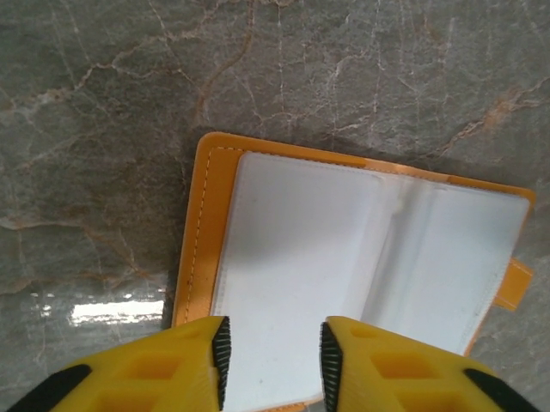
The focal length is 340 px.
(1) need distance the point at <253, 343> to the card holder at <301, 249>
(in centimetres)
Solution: 3.8
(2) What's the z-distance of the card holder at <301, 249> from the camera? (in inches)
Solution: 4.5
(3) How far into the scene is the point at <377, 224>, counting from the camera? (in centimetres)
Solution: 12.3
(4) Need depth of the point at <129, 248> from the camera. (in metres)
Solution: 0.103
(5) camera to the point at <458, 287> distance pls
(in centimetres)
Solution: 14.5
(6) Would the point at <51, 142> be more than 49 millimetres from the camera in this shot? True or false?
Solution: true
